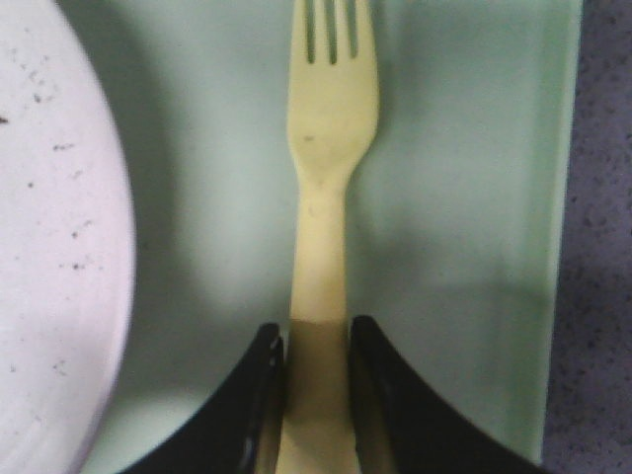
what is distance of the pale-yellow fork at 326,189 to the camera
12.3 cm
Give me the depth of the spot at pixel 37,370.
12.6 cm
what depth is the spot at pixel 81,389 at
12.1 cm
Tell me the distance from the viewpoint to the spot at pixel 122,94.
13.1 cm
From the pale-yellow fork at 326,189, how far is the spot at pixel 554,91?
6.7 cm
How far from the camera would you say the spot at pixel 260,74 is?
13.2 cm
